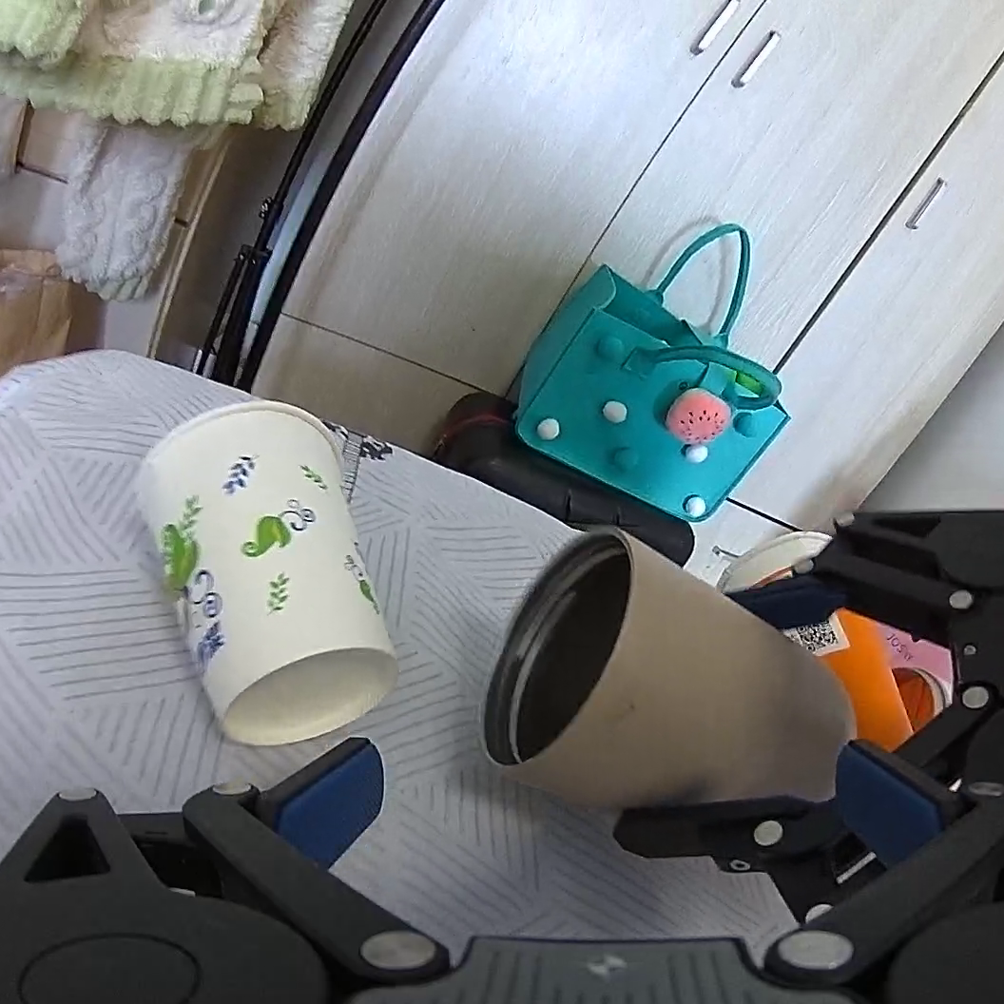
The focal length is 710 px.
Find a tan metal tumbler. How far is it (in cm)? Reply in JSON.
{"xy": [670, 687], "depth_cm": 16.8}
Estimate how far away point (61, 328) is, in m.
0.672
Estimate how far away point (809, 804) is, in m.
0.157
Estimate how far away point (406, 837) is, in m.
0.185
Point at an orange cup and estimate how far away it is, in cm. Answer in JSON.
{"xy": [870, 668], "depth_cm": 30.1}
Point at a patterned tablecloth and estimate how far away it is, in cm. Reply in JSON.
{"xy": [24, 659], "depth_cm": 14.5}
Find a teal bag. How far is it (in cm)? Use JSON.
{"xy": [651, 421], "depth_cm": 80.7}
